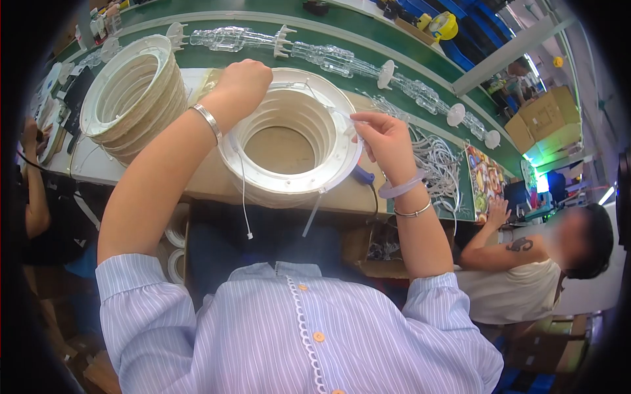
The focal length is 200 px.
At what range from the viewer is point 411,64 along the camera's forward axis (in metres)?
0.655

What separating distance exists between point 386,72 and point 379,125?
1.275 ft

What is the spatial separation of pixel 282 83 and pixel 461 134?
2.535 feet

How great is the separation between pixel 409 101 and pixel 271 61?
1.558 ft

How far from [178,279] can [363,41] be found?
4.622ft

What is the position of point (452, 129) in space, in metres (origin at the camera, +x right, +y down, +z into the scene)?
(0.522, -0.281, 0.668)

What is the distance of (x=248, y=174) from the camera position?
0.869ft

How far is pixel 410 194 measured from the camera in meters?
0.252

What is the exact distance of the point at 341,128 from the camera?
326mm

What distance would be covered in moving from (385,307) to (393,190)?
0.511 feet

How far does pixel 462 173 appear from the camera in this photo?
616 mm

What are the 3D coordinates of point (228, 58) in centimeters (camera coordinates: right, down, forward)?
(-28.2, -41.4, 44.0)

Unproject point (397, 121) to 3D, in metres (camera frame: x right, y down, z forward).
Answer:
(0.098, -0.103, 0.246)

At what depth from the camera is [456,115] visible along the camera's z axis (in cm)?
61.1

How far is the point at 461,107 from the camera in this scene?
0.586 metres

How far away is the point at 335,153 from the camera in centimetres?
30.7

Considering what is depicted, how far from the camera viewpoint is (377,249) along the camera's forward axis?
0.998 metres
